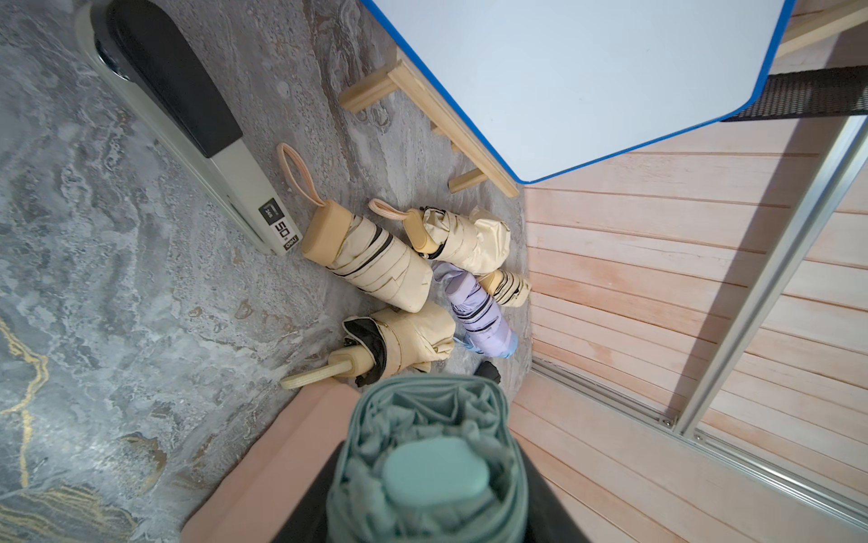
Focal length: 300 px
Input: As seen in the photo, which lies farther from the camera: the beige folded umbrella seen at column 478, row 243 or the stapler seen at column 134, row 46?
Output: The farther one is the beige folded umbrella.
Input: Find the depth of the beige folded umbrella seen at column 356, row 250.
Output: It's about 28.6 cm away.
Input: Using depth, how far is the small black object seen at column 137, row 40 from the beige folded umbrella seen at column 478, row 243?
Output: Just about 32.7 cm.
